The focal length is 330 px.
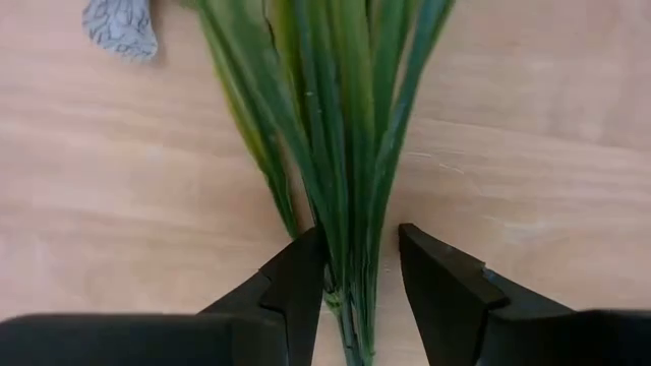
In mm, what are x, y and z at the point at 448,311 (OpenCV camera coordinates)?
(25, 27, 70)

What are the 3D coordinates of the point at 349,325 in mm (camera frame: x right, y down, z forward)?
(6, 39, 92)

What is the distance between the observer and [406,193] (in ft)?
0.26

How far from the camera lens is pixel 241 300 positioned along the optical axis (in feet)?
0.20

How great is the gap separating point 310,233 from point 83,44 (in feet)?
0.23

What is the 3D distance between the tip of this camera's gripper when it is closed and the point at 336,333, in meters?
0.03

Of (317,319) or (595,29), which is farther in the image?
(317,319)

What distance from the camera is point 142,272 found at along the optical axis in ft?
0.29

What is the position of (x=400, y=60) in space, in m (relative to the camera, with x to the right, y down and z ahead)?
(0.016, -0.027, 0.071)

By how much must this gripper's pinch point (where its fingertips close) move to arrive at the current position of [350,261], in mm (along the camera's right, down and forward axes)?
(-4, 1, -22)

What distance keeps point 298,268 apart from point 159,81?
0.172ft

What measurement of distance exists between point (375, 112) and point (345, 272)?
0.04 meters

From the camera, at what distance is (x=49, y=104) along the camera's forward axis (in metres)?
0.08

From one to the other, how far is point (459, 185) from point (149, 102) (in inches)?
2.88

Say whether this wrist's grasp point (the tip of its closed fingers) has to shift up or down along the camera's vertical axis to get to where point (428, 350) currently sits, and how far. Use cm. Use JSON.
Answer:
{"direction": "down", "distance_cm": 2.2}

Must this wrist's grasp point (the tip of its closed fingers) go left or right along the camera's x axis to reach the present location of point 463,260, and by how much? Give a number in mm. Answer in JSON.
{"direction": "right", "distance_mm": 21}

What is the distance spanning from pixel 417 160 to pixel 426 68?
2.0 cm

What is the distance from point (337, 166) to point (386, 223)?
1.9 cm

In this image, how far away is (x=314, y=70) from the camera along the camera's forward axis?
0.238 ft

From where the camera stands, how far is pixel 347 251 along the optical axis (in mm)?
86

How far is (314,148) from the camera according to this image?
7.9cm

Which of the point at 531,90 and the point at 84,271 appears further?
the point at 84,271

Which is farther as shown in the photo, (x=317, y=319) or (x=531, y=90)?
(x=317, y=319)

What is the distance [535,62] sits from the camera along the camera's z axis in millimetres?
68

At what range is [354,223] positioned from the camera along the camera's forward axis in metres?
0.08
